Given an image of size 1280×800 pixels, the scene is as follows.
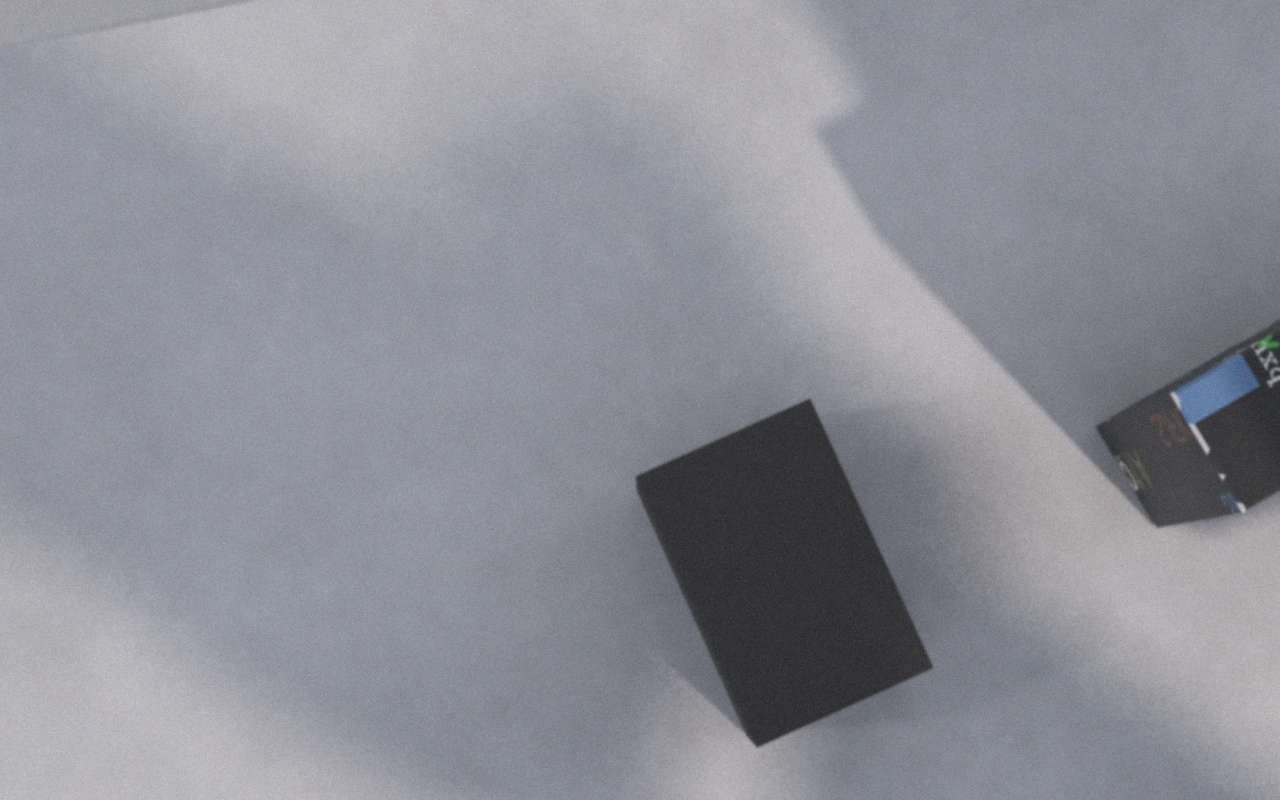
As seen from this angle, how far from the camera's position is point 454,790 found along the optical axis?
50.0 cm

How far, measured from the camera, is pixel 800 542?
0.455 metres

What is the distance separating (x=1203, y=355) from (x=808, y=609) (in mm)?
126

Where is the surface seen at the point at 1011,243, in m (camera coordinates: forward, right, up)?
(0.513, 0.089, 0.037)

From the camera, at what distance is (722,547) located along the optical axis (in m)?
0.454

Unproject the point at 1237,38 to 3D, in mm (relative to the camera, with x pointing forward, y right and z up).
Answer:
(518, 144, 87)

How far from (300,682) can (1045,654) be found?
0.174 metres

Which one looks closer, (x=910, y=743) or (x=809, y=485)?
(x=809, y=485)

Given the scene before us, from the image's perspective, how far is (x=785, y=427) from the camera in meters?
0.457

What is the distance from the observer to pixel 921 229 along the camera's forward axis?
0.514 meters

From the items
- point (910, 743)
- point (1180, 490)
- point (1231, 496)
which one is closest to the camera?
point (1231, 496)

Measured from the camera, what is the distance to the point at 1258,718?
1.646 ft

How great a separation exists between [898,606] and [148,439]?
0.183 meters

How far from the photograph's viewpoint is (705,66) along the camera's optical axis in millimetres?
518

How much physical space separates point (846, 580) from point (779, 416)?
3.7 centimetres

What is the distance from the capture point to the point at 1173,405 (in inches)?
17.21

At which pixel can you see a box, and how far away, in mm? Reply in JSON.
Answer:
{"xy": [782, 573], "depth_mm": 454}

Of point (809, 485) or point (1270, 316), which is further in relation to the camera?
point (1270, 316)
